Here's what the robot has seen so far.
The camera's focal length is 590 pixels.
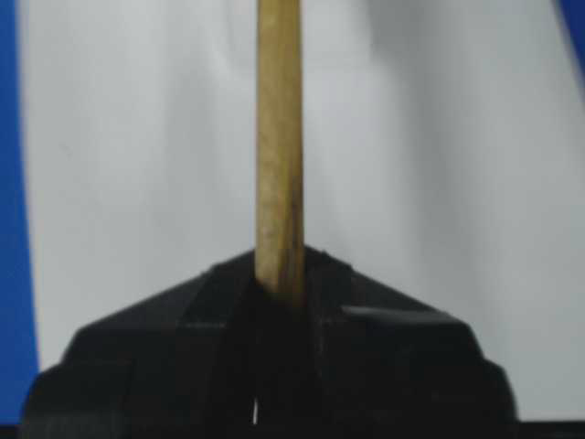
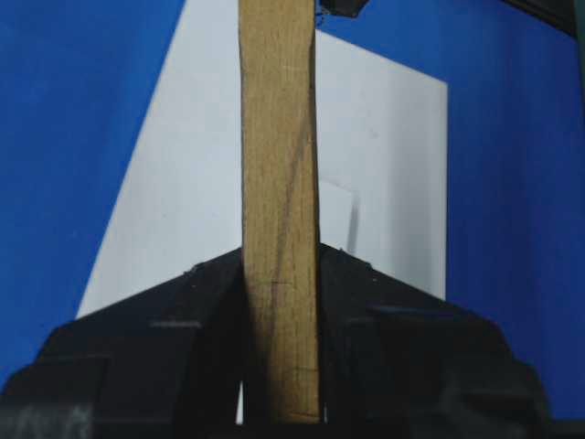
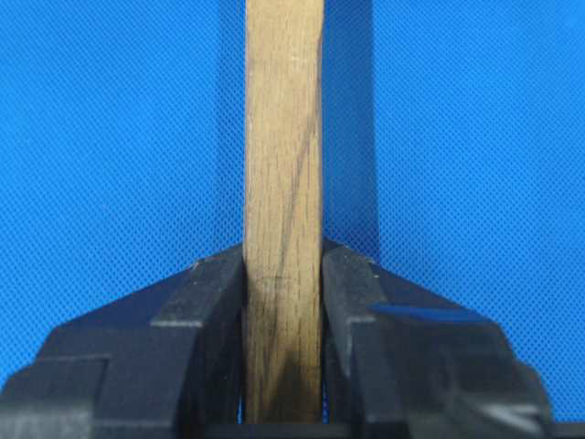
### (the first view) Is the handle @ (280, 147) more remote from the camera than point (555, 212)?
no

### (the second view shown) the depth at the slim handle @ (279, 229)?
4.8 inches

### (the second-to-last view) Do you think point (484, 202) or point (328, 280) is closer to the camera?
point (328, 280)

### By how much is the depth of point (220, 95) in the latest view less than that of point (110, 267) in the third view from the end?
2.7 inches

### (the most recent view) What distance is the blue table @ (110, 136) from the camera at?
6.7 inches

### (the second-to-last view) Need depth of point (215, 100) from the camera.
15.7 inches

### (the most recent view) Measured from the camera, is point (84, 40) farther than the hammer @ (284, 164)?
yes

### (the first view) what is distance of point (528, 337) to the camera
9.0 inches

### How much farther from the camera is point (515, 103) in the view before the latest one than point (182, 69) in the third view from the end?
9.4 inches

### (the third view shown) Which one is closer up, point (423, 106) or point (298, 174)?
point (298, 174)

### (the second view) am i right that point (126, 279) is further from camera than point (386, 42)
no

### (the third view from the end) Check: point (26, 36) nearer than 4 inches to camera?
no

